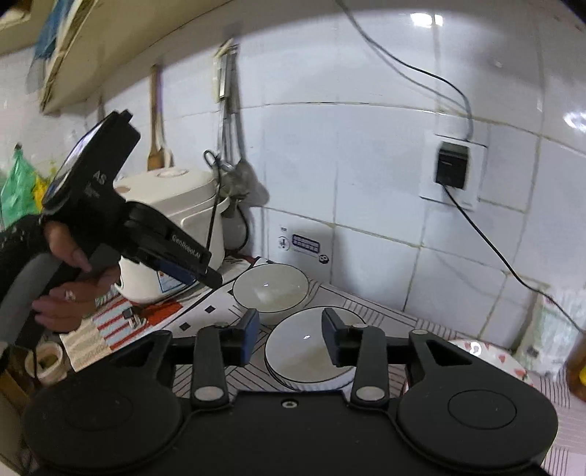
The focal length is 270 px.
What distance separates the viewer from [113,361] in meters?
0.06

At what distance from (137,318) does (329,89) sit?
49.3cm

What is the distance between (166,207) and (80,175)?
0.860ft

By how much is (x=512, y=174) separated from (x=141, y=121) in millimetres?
940

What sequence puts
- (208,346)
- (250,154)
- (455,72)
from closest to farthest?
(208,346) < (455,72) < (250,154)

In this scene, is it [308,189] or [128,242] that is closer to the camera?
[128,242]

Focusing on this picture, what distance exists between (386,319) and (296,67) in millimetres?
447

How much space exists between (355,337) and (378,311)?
1.216ft

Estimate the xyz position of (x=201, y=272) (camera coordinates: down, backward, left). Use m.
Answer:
(0.020, -0.231, 0.077)

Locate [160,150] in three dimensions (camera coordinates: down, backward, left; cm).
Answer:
(-27.9, -66.1, 35.9)

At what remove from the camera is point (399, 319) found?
41.4cm

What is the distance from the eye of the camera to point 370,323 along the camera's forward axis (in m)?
0.41

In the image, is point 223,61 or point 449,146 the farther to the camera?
point 223,61

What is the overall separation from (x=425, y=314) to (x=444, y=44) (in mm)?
424

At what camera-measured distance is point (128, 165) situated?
856 millimetres

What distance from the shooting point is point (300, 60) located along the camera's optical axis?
1.219ft

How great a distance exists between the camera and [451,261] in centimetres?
36.0

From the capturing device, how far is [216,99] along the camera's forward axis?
445mm

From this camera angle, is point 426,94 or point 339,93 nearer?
point 426,94

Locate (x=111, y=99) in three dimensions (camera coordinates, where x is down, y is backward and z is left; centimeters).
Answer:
(-61.0, -79.7, 71.4)

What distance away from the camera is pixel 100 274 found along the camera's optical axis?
182 mm

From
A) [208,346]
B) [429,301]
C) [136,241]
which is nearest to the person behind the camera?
[208,346]

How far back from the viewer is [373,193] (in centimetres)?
40.0
